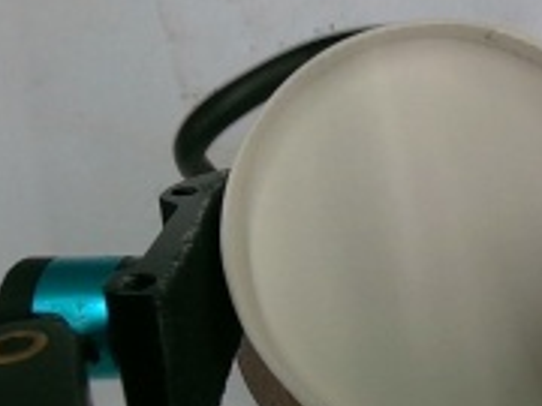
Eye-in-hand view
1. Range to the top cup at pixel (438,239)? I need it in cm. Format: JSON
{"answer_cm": 9.1}
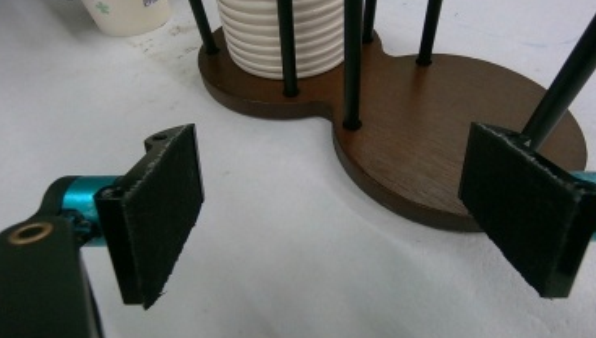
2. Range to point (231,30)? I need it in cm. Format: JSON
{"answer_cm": 17.7}
